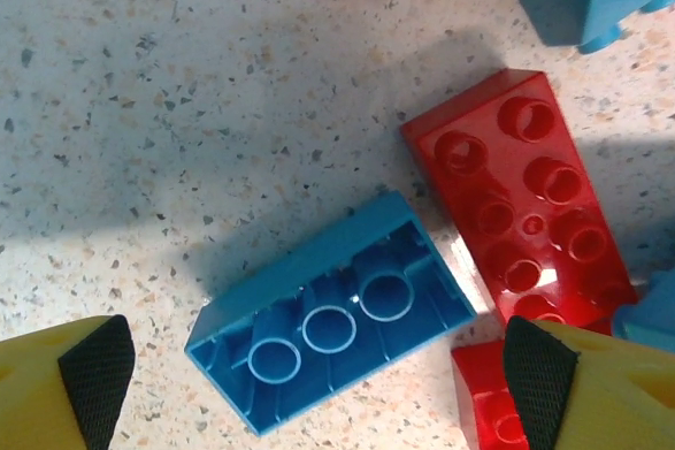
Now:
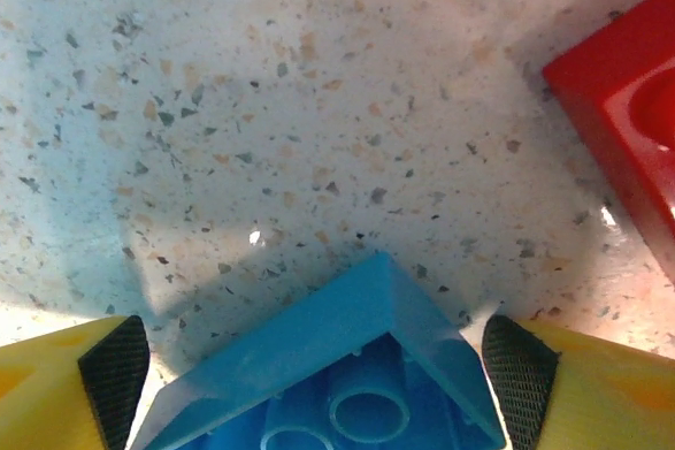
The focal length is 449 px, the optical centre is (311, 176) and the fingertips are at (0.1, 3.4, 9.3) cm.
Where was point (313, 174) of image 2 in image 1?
[272, 141]
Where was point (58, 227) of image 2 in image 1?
[79, 194]
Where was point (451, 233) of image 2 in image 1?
[368, 180]
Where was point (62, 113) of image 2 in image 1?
[93, 104]
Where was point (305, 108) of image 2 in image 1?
[265, 95]
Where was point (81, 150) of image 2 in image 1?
[104, 131]
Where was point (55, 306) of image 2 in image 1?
[69, 265]
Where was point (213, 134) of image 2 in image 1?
[202, 115]
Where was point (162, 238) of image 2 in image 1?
[161, 198]
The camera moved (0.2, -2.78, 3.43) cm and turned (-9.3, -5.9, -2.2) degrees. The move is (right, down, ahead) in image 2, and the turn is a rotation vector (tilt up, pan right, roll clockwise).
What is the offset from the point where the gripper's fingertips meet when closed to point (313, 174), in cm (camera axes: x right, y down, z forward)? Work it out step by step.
In image 1: (272, 141)
Lens distortion: small
Without the rotation = (272, 141) rotated by (9.3, 5.9, 2.2) degrees = (321, 66)
Parallax in y = 66 - 174 = -108 px
Pixels from centre = 66 - 176 = -110 px
Depth = (focal length × move down - pixels from centre × move ahead) / parallax = (449 × (-2.78) - (-110) × 3.43) / (-108) = (-1248.22 - (-377.3)) / (-108) = -870.92 / (-108) = 8.1 cm
Right of the camera = (x - centre x) × depth / focal length = (313 - 311) × 8.1 / 449 = 0.0 cm
Down from the camera = (y - centre y) × depth / focal length = (174 - 176) × 8.1 / 449 = 0.0 cm
Offset = (right, down, depth) - fingertips = (0.0, 0.0, 8.1) - (0.1, 3.4, 9.3) = (-0.1, -3.4, -1.2) cm
If I closed now, would that point be between the fingertips? no
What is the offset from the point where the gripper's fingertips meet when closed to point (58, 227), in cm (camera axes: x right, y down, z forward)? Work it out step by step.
In image 1: (79, 194)
Lens distortion: small
Without the rotation = (79, 194) rotated by (9.3, 5.9, 2.2) degrees = (134, 114)
Parallax in y = 114 - 227 = -113 px
Pixels from centre = 114 - 176 = -62 px
Depth = (focal length × move down - pixels from centre × move ahead) / parallax = (449 × (-2.78) - (-62) × 3.43) / (-113) = (-1248.22 - (-212.66)) / (-113) = -1035.56 / (-113) = 9.2 cm
Right of the camera = (x - centre x) × depth / focal length = (58 - 311) × 9.2 / 449 = -5.2 cm
Down from the camera = (y - centre y) × depth / focal length = (227 - 176) × 9.2 / 449 = 1.0 cm
Offset = (right, down, depth) - fingertips = (-5.2, 1.0, 9.2) - (0.1, 3.4, 9.3) = (-5.3, -2.4, -0.1) cm
If I closed now, would that point be between the fingertips? no
